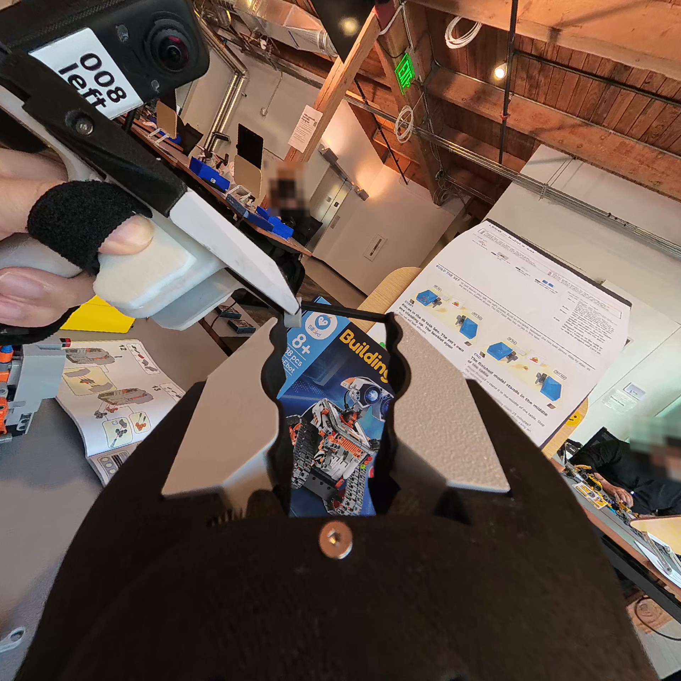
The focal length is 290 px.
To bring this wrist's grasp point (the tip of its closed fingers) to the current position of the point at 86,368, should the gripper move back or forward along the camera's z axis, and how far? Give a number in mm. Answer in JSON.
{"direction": "forward", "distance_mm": 206}

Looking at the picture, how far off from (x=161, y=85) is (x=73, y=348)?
35.9cm

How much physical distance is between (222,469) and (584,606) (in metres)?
0.070

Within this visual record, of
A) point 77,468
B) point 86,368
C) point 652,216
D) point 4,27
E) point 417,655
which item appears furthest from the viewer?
point 652,216

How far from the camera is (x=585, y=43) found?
2.151 meters

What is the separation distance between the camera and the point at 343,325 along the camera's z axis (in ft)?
1.291

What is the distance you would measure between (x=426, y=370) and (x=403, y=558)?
0.189 feet

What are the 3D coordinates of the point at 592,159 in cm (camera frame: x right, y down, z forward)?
(272.9, -196.2, 309.0)

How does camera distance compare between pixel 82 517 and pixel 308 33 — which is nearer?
pixel 82 517

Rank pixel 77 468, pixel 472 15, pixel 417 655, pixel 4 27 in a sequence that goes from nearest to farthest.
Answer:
pixel 417 655, pixel 4 27, pixel 77 468, pixel 472 15

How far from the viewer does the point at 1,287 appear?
0.121m

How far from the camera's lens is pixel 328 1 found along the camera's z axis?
2.437 metres

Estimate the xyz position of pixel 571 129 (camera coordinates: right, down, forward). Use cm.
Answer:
(254.9, -232.5, 315.6)

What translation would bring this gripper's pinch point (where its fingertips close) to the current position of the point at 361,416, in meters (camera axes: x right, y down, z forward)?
(0.028, 0.107, 0.202)

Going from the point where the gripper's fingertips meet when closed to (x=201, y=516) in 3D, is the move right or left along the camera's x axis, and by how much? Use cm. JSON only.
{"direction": "left", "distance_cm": 2.6}

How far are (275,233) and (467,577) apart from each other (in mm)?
2535

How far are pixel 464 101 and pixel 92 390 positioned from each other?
488.2cm

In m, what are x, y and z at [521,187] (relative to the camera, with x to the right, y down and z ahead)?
(2.472, -2.093, 3.908)

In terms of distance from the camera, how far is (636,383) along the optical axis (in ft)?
11.349

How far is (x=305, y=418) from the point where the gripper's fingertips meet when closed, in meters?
0.244

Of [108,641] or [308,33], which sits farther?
[308,33]

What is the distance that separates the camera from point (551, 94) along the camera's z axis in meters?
3.095

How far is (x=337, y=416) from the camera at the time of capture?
1.180ft

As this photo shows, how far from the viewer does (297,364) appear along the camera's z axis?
38.8 centimetres

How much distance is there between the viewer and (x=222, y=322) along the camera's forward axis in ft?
2.149

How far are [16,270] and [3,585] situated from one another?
0.739 ft

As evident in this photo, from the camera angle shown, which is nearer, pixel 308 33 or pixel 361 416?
pixel 361 416
